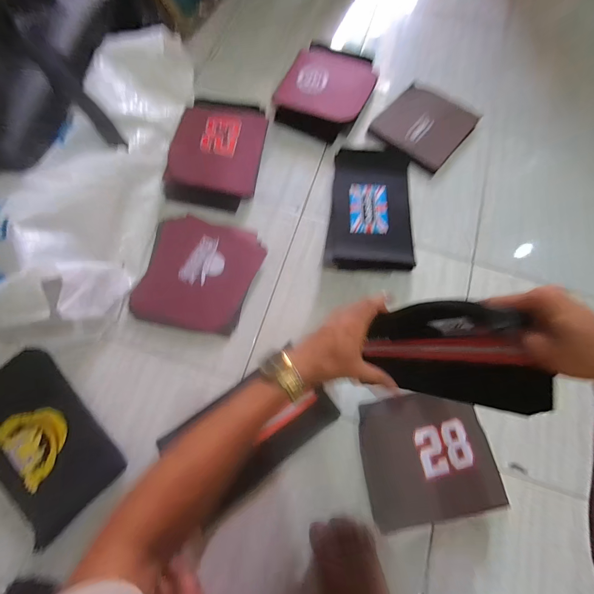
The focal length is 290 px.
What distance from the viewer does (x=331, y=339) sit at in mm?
355

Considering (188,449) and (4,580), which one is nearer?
(188,449)

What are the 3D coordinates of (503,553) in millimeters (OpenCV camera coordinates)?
(353, 438, 505)

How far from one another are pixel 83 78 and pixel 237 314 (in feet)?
1.84

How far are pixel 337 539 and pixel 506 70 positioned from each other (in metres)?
1.25

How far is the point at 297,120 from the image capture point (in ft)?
2.46

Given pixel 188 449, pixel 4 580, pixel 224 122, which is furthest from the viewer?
pixel 224 122

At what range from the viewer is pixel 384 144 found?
0.76 m

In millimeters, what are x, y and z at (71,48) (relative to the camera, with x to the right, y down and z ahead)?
(-444, -491, 582)

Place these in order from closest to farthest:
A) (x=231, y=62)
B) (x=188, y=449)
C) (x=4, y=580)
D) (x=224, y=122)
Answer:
1. (x=188, y=449)
2. (x=4, y=580)
3. (x=224, y=122)
4. (x=231, y=62)

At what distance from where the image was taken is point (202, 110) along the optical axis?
73.5 cm

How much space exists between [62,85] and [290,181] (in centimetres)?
47.3

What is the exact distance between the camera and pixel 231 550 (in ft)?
1.63

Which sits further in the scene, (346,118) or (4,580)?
(346,118)

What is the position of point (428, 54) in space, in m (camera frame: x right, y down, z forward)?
(0.402, -0.741, 0.902)

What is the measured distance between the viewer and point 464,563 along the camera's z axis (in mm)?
496

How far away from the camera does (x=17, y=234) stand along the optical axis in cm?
48.6

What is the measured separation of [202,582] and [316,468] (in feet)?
0.81

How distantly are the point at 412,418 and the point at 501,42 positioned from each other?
1.15 meters

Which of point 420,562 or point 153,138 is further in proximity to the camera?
point 153,138

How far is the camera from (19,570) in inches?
19.29

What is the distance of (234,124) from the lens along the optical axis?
2.371 ft

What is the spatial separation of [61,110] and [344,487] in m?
0.87
